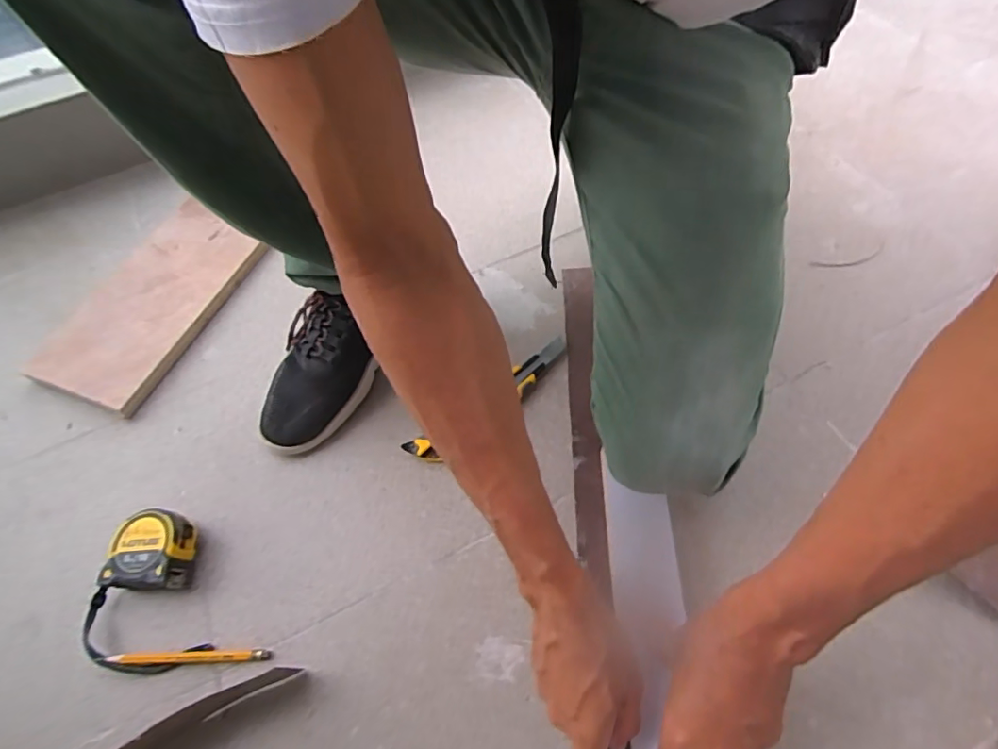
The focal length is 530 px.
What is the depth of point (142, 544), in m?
0.46
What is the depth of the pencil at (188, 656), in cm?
44.6
